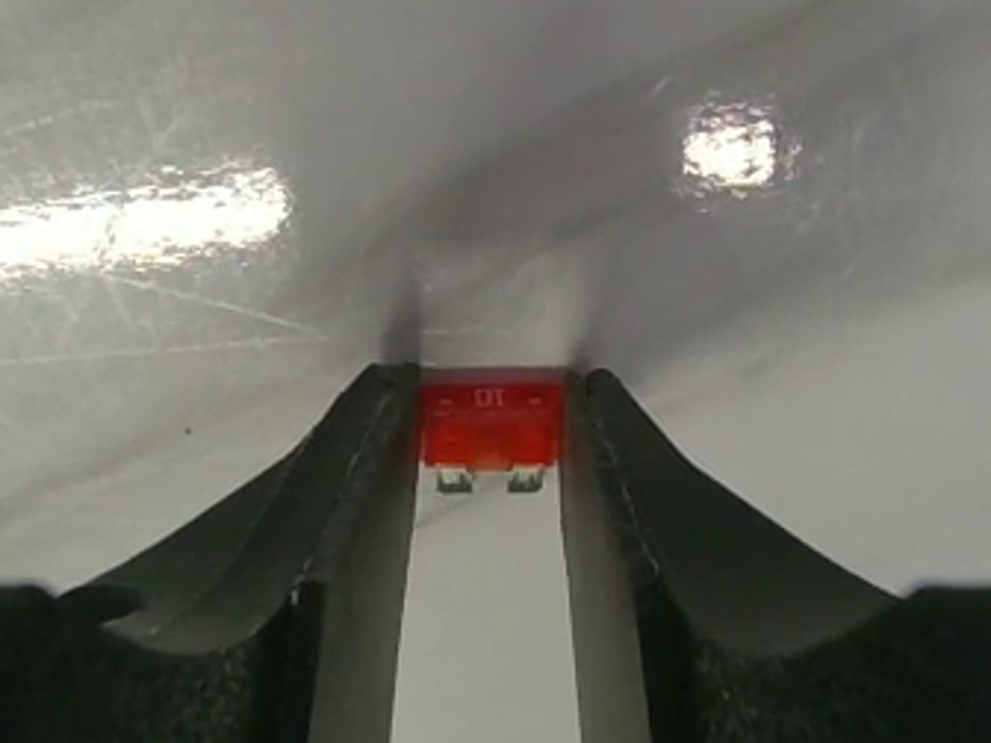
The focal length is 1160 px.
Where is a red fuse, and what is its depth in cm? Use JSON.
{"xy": [491, 423], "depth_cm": 14.8}
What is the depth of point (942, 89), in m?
0.128
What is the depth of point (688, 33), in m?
0.124
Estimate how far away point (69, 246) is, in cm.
13.7
